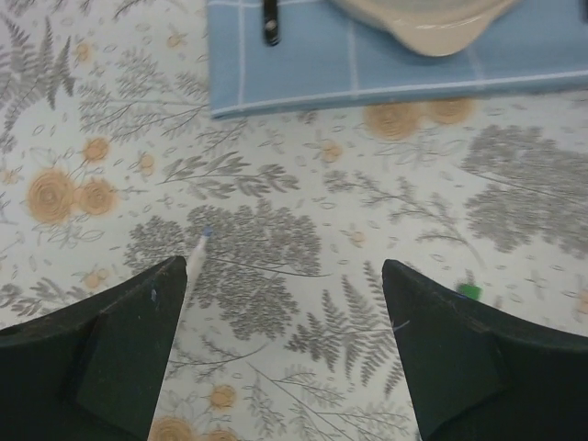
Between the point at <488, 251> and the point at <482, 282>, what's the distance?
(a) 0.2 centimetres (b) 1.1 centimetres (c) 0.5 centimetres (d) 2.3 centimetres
d
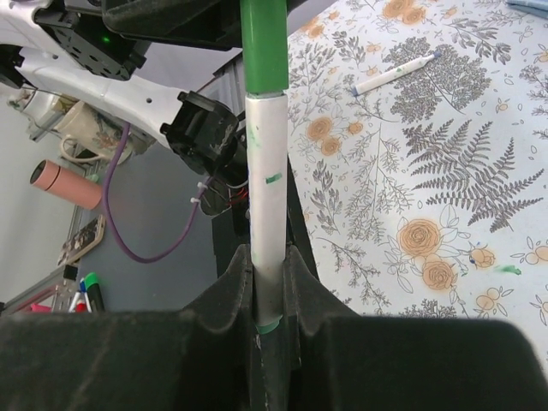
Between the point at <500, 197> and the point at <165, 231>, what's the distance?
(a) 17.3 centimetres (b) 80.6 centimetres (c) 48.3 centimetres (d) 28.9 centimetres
c
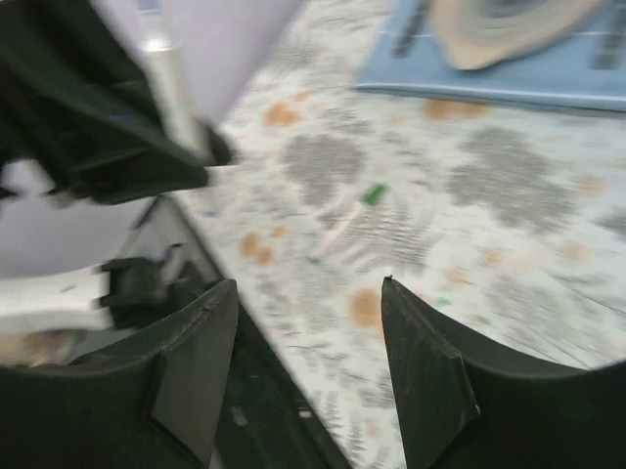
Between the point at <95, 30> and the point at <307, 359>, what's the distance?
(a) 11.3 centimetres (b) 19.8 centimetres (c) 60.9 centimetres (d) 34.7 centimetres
d
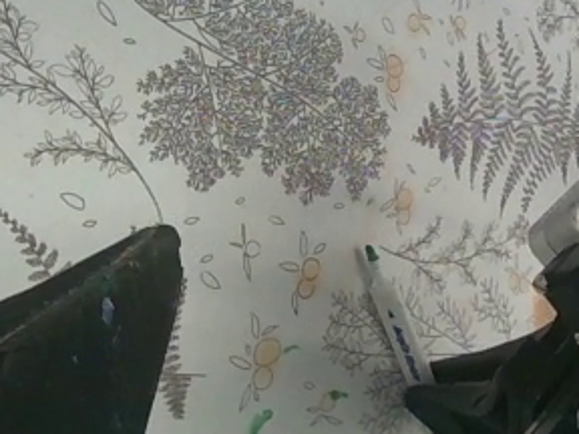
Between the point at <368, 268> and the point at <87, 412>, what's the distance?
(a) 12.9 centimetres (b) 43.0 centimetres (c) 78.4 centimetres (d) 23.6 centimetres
d
